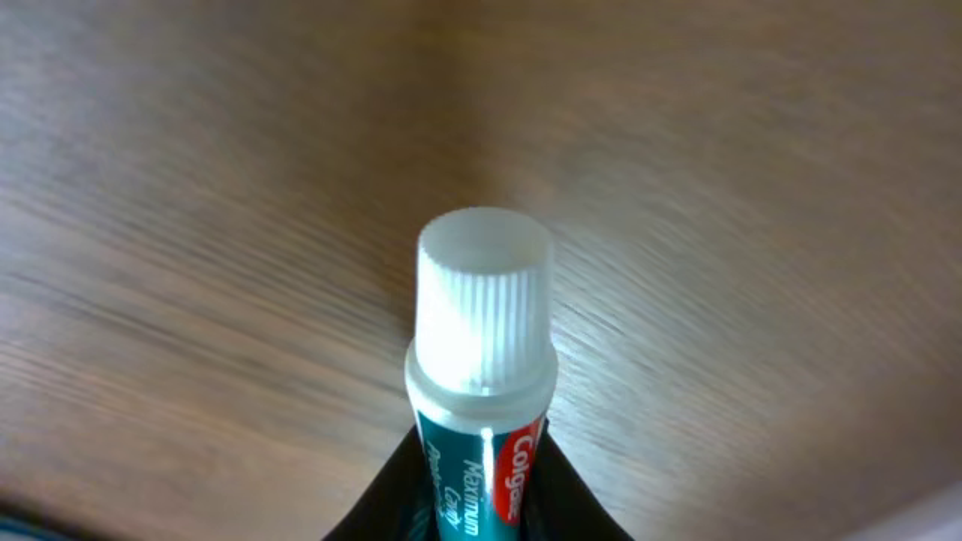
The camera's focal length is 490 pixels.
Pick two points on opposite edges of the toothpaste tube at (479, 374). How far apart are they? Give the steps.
Actual span ≈ 2.0 cm
Edge pixels: (406, 374), (556, 374)
Apparent span = 556 - 406 = 150 px
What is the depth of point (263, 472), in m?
0.121
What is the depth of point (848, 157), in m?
0.085
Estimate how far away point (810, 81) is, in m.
0.077
